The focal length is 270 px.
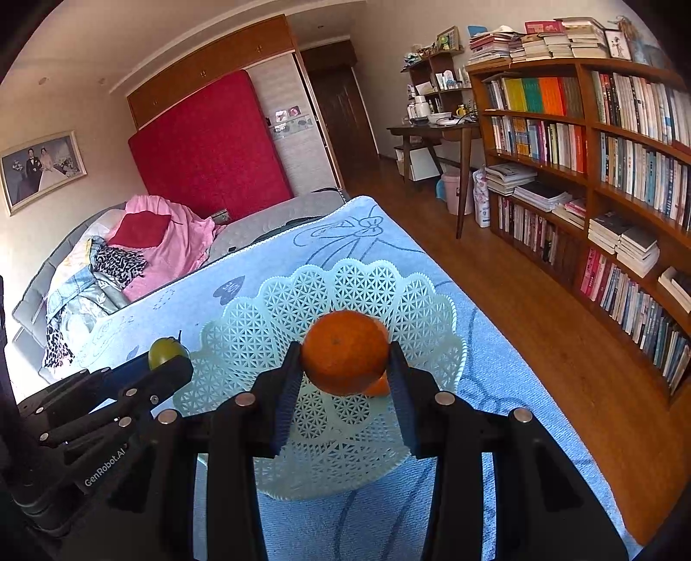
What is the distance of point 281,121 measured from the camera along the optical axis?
9.081ft

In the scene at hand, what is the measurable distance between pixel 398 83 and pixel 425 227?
216.3cm

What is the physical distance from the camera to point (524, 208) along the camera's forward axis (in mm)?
1243

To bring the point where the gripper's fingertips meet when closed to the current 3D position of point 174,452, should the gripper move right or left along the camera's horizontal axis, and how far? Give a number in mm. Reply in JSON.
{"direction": "left", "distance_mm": 46}

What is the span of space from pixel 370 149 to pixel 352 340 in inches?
219.06

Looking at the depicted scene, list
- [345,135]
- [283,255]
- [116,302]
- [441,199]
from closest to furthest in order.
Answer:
[283,255], [116,302], [441,199], [345,135]

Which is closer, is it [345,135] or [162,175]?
[162,175]

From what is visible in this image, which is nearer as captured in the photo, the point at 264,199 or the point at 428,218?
the point at 428,218

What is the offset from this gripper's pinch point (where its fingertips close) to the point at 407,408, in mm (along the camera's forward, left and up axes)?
(-52, -20, -4)

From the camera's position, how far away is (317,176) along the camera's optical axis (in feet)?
10.33

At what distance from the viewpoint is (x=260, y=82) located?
236.8cm

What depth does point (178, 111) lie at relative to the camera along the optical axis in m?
2.20

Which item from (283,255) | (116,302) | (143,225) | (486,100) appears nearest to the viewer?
(283,255)

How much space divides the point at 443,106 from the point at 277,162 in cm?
184.9

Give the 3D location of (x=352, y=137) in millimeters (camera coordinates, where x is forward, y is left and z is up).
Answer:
(4732, -199, 2917)

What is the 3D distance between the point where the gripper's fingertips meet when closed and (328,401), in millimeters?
82

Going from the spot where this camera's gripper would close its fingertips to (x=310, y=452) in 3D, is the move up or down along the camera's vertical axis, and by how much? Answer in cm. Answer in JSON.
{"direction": "down", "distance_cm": 7.9}

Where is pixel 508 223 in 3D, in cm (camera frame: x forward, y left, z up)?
(145.4, -107.7, 39.0)

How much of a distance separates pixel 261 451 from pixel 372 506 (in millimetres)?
111

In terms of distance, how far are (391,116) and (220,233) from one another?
2.99m

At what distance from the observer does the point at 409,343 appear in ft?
0.66

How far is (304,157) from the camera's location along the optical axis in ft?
9.85

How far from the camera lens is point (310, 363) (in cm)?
10.6

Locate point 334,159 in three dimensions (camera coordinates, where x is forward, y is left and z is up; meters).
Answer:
(3.139, 0.099, 1.589)

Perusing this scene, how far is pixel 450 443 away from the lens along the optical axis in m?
0.06

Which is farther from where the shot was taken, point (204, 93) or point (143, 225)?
point (204, 93)

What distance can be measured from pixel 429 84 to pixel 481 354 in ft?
8.59
